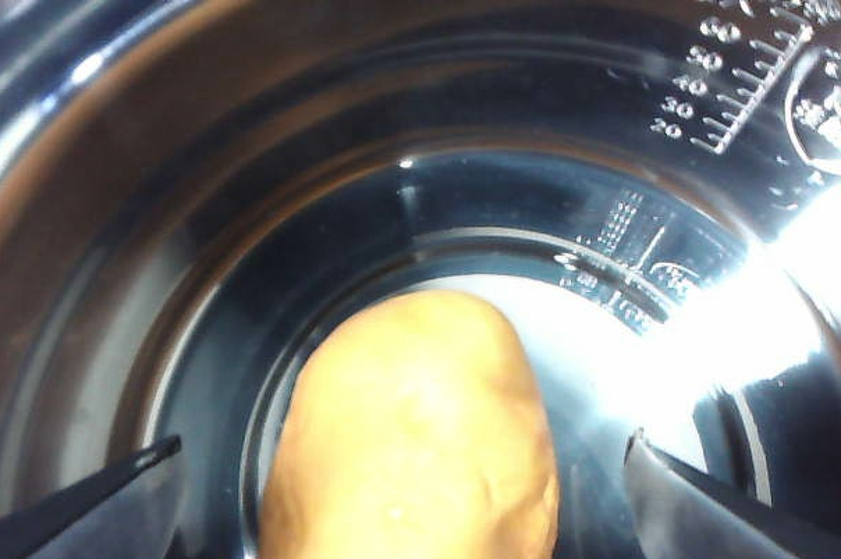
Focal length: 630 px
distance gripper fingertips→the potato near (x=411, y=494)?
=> ~38 millimetres.
